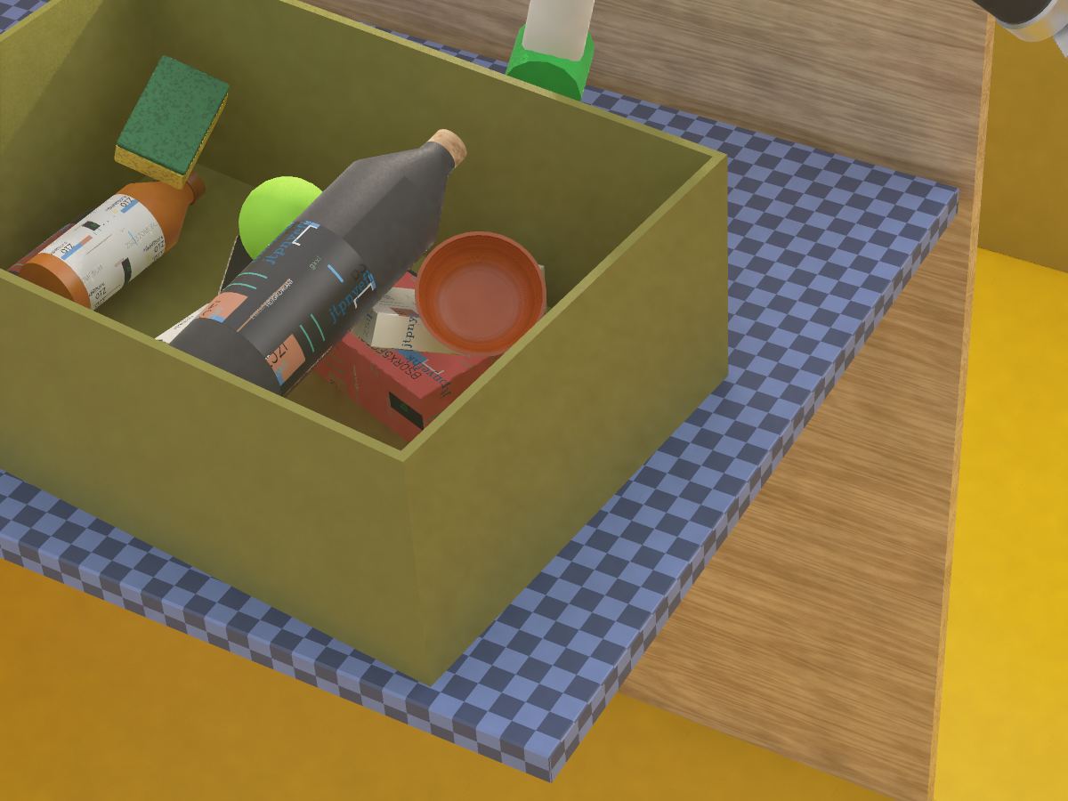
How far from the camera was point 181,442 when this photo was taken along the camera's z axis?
180.0 centimetres

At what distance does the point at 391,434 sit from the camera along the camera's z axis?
1.991 metres

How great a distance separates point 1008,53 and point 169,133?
59.97 inches

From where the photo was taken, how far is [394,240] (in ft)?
6.132

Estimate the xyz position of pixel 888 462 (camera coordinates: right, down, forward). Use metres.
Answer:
(0.349, 0.061, 2.466)

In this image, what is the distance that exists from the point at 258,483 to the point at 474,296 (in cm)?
24.7

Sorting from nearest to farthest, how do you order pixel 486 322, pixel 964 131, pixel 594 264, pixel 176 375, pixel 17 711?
pixel 176 375 → pixel 486 322 → pixel 594 264 → pixel 964 131 → pixel 17 711

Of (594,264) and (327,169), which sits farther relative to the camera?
(327,169)

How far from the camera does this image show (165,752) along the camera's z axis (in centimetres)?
289.6

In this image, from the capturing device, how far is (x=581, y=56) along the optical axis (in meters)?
2.060

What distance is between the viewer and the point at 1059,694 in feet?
9.475

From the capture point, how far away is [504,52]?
239.3cm

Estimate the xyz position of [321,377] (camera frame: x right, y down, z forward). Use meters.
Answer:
(-0.174, -0.019, 2.047)

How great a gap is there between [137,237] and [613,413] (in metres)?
0.452

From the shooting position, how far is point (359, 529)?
5.662ft

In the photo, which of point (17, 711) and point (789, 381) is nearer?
point (789, 381)

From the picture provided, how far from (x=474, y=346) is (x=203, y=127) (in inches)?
14.54

